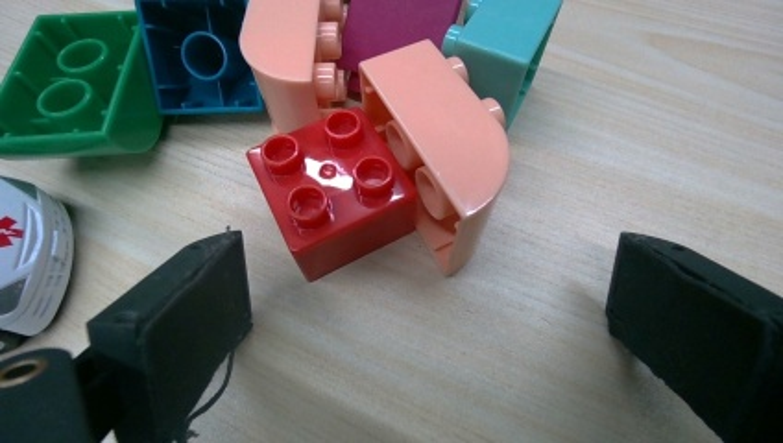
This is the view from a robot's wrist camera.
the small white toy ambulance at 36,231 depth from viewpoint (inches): 3.7
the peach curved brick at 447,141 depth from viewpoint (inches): 3.3
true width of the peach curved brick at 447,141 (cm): 2.3
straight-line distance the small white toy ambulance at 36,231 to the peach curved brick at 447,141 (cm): 9.9
